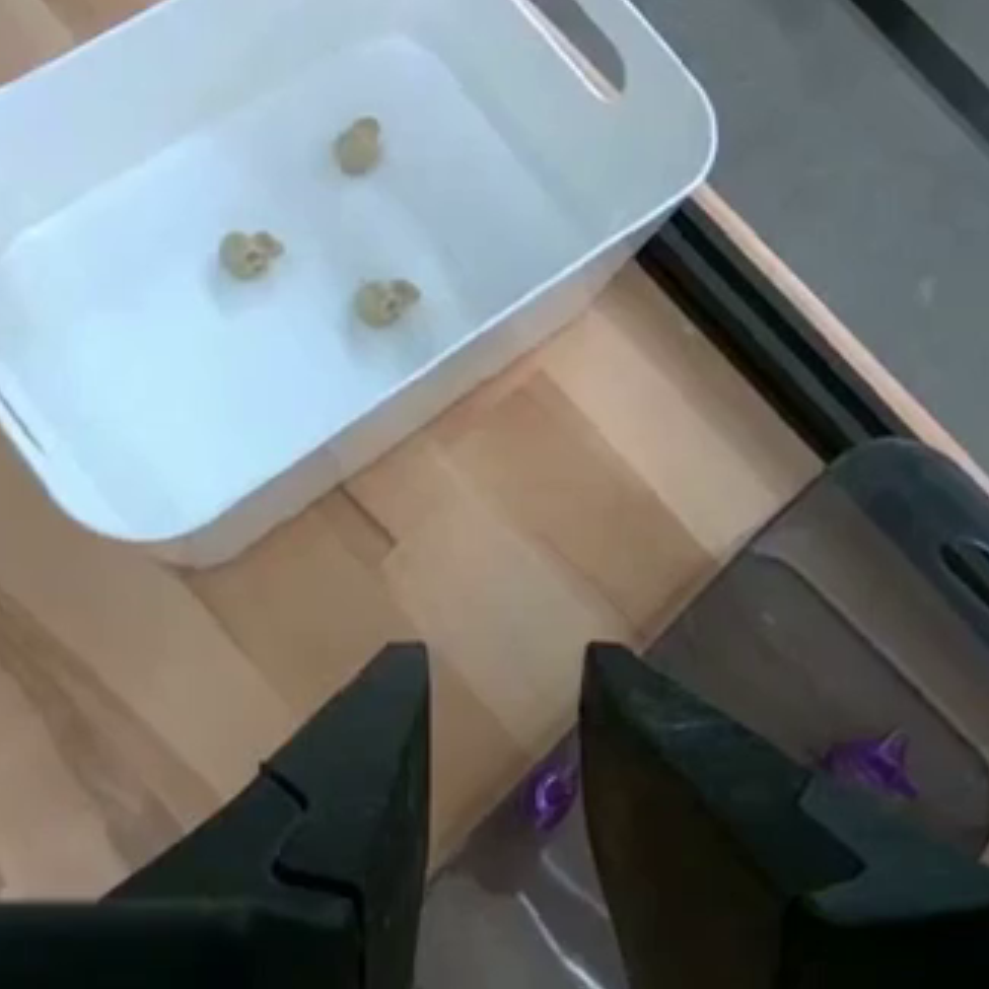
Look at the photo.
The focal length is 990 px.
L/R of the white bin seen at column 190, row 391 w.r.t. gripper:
Left.
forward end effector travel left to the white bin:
20.3 cm.
